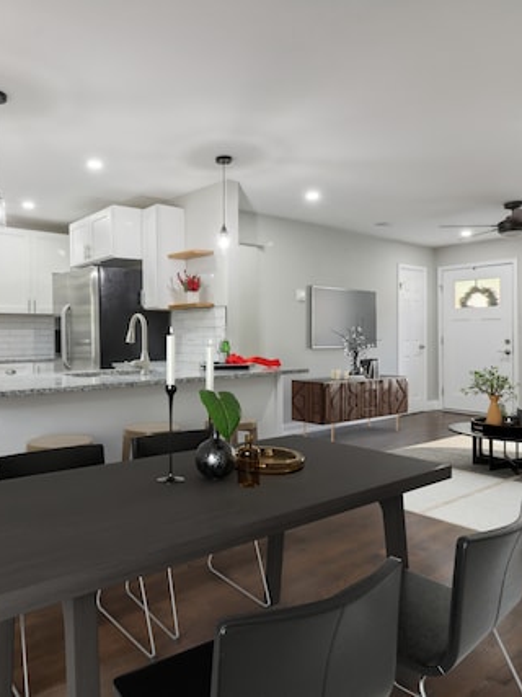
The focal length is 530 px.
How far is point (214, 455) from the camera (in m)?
1.656
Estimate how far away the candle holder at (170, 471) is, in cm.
164.4
